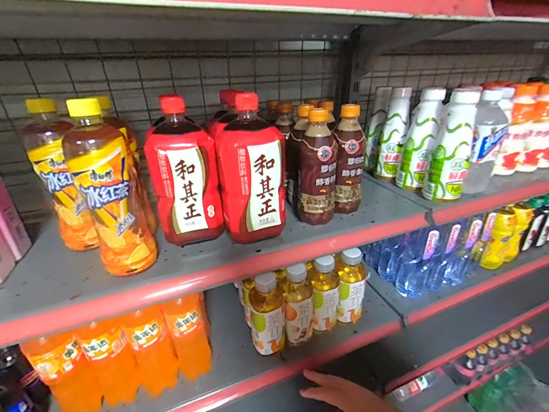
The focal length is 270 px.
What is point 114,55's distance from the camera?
47.3 cm

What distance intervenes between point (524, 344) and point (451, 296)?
32.53 inches

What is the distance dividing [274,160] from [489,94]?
445 mm

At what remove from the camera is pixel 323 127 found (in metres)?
0.415

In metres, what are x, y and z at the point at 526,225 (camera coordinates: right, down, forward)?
(0.698, 0.053, 0.753)

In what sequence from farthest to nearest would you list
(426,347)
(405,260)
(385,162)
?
(426,347)
(405,260)
(385,162)

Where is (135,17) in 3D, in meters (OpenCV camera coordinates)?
(-0.229, -0.309, 0.446)

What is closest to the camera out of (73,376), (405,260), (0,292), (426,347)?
(0,292)

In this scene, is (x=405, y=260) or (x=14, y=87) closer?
(x=14, y=87)

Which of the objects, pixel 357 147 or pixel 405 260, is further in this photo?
pixel 405 260

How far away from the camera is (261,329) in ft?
1.682

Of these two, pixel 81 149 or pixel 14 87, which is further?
pixel 14 87

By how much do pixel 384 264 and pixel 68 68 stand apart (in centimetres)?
83.0

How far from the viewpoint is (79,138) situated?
0.295 meters

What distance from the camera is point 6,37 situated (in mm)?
412

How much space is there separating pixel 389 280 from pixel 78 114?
750 mm

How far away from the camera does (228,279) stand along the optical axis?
0.426 m

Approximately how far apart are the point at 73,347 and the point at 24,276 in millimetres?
131

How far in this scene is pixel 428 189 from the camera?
530 mm

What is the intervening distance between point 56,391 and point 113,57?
0.554 m

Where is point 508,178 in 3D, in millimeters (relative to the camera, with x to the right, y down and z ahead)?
(575, -67, 668)

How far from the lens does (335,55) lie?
0.633m

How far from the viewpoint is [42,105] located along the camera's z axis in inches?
13.91
